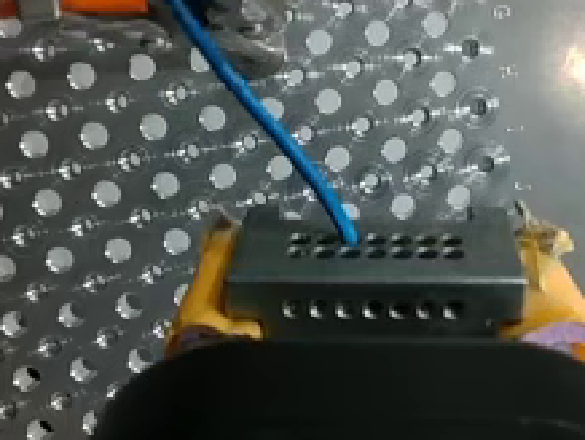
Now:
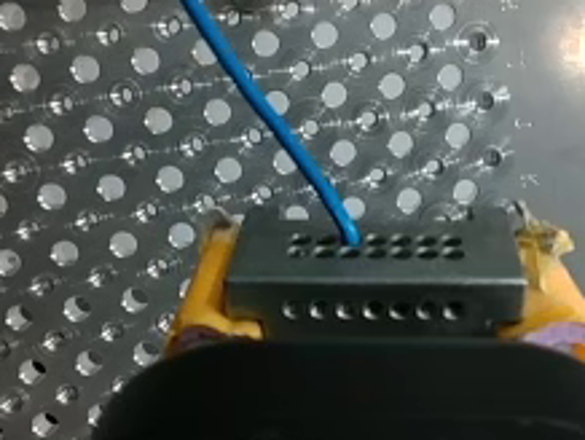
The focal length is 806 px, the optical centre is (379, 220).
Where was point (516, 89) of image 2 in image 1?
[516, 152]
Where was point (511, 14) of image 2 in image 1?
[510, 81]
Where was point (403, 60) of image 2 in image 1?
[406, 125]
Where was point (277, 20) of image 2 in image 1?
[283, 87]
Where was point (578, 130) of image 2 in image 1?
[577, 191]
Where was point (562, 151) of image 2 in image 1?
[561, 212]
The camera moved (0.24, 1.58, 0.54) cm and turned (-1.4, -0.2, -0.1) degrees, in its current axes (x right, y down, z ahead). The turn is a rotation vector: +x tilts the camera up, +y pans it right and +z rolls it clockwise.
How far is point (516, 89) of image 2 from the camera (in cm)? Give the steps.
Match in image 1: (516, 152)
Lens distortion: small
Corrected for the turn = (516, 152) rotated by (1.4, 0.2, 0.1) degrees = (519, 132)
Shift in y = 132 − 89 = 43 px
Pixels from centre = 132 − 220 = -88 px
Depth = (focal length × move down − pixels from centre × move ahead) / shift = (806 × 1.58 − (-88) × 0.54) / 43 = (1273.48 − (-47.52)) / 43 = 1321 / 43 = 30.7 cm
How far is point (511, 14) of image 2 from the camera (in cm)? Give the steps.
Match in image 1: (510, 81)
Lens distortion: small
Corrected for the turn = (510, 81) rotated by (1.4, 0.2, 0.1) degrees = (514, 61)
Shift in y = 61 − 14 = 47 px
Pixels from centre = 61 − 220 = -159 px
Depth = (focal length × move down − pixels from centre × move ahead) / shift = (806 × 1.58 − (-159) × 0.54) / 47 = (1273.48 − (-85.86)) / 47 = 1359.34 / 47 = 28.9 cm
